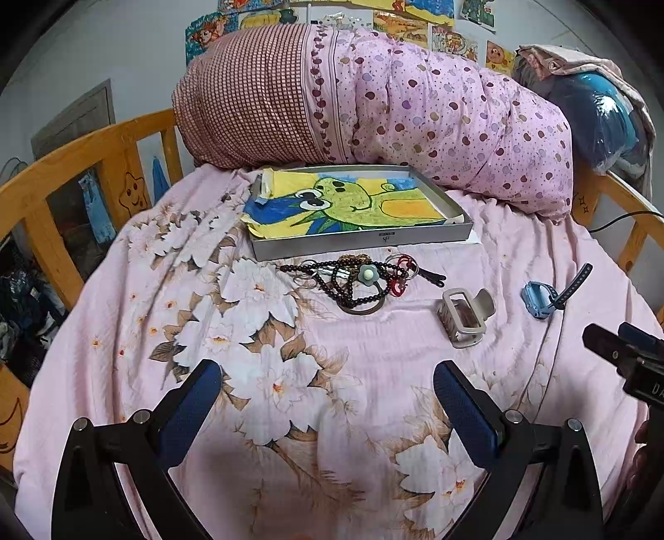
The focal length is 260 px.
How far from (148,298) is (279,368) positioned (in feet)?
0.591

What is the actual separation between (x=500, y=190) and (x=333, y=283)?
479 mm

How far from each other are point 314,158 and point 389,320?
45.7 cm

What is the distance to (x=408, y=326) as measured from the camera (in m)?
0.250

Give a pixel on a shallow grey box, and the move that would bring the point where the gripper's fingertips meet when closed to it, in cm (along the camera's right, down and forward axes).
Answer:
[365,243], offset (5.3, -9.8, 21.6)

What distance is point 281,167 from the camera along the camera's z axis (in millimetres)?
577

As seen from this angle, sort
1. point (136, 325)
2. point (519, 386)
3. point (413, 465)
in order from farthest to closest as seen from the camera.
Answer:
point (136, 325) > point (519, 386) > point (413, 465)

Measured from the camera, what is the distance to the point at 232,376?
204mm

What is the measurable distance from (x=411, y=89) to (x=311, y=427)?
1.857ft

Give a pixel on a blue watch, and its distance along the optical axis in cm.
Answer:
(544, 297), 25.4 cm

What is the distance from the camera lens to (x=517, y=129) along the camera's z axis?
0.355 metres

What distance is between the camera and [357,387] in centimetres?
20.1

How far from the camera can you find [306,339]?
0.240m

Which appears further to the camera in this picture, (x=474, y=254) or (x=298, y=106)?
(x=298, y=106)

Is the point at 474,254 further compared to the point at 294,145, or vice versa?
the point at 294,145

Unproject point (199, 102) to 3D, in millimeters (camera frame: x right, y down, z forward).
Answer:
(-297, -432, 419)

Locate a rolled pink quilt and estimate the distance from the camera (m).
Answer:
(374,96), 0.396 m

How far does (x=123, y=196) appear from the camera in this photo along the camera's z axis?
33.2 cm

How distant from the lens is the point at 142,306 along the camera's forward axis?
23.6cm

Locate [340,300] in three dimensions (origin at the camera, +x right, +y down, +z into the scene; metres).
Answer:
(0.014, 0.013, 0.278)
